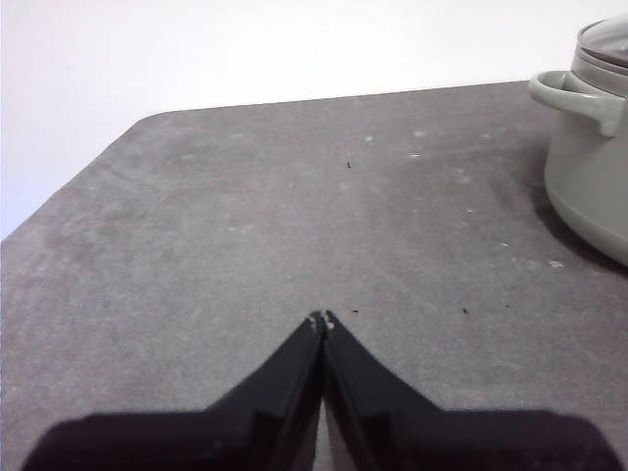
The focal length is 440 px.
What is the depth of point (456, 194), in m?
0.435
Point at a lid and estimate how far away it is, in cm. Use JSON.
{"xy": [602, 39], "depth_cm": 33.9}
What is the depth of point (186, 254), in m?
0.392
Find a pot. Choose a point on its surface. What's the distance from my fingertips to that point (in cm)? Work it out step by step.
Where the fingertips would meet: at (320, 325), depth ≈ 13.3 cm
Pot: at (587, 156), depth ≈ 30.6 cm
Forward = object depth − fingertip depth = 30.6 − 13.3 = 17.3 cm
Right of the fingertips ≈ 18.2 cm
Down from the fingertips ≈ -8.1 cm
Total distance = √(forward² + right² + down²) = √(17.3² + 18.2² + (-8.1)²) = 26.4 cm
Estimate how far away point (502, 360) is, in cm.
26.3
